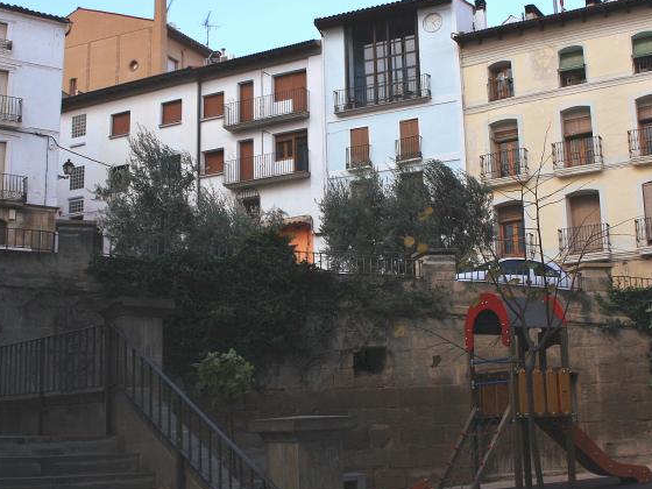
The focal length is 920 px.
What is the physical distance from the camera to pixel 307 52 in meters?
38.5

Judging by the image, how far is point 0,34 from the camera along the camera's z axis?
36.0 metres

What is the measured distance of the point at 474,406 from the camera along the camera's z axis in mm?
15031

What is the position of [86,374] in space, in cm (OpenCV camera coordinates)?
(-252, 137, 991)

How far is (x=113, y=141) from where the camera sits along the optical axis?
139 feet

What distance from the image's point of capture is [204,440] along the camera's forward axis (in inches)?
339

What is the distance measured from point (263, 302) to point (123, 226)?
14766 mm

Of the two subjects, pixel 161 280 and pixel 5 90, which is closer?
pixel 161 280

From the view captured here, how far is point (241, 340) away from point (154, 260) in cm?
223

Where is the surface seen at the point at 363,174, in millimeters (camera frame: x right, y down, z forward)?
(1348, -2506, 32720)

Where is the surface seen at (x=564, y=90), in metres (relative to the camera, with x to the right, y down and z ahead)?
(8.93, -5.79, 34.23)

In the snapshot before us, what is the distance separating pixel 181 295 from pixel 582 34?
22798 mm

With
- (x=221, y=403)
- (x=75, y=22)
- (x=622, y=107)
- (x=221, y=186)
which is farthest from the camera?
(x=75, y=22)

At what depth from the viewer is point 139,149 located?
35067 millimetres

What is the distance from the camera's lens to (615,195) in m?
32.9

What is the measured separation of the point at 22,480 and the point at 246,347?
9.44 metres

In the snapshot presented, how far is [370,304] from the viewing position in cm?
1891

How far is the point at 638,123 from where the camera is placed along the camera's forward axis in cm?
3294

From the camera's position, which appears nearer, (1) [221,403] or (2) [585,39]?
(1) [221,403]

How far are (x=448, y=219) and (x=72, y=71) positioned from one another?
25.7 metres

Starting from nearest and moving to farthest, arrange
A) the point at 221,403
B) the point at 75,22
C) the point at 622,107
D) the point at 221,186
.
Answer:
the point at 221,403
the point at 622,107
the point at 221,186
the point at 75,22

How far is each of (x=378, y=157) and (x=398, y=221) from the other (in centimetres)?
820

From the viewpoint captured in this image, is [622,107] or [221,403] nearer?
[221,403]
